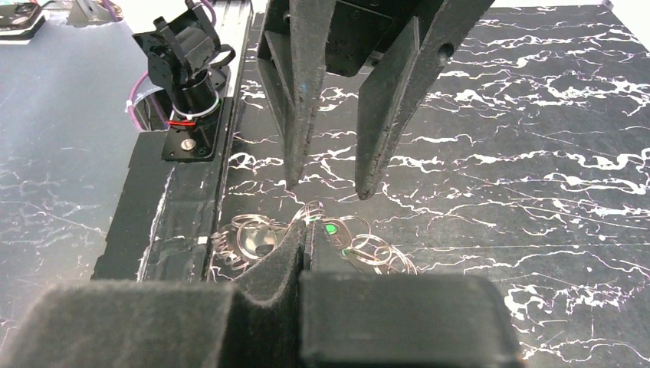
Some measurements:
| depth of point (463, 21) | 5.4in |
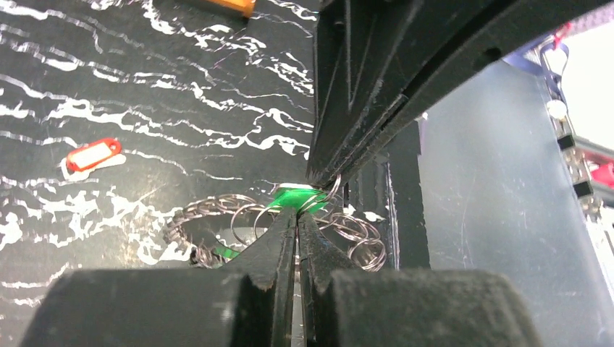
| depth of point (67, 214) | 11.0in |
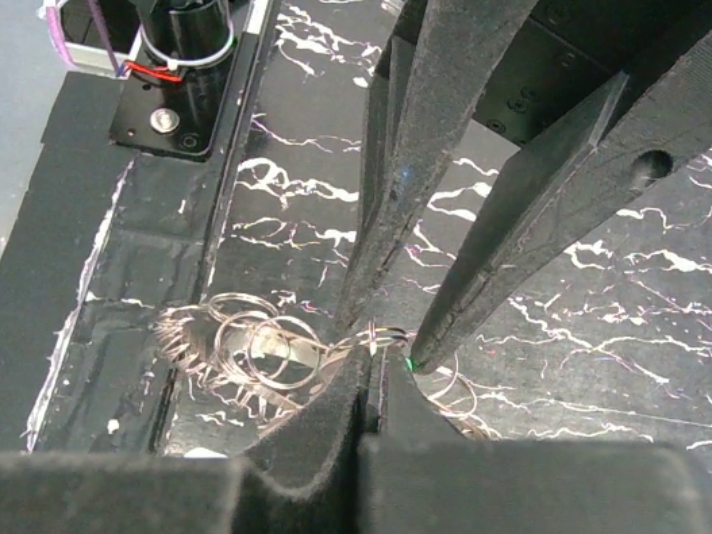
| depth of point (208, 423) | 14.1in |
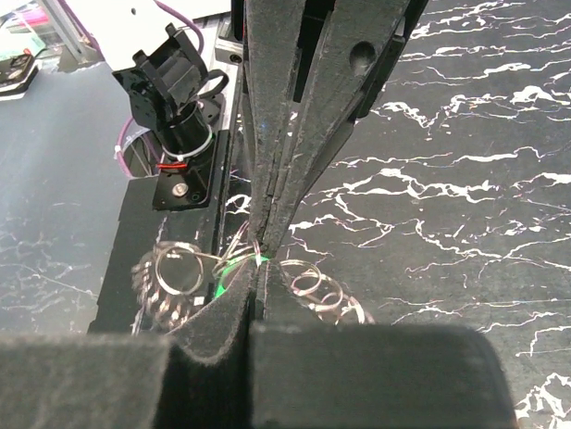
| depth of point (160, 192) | 18.9in |
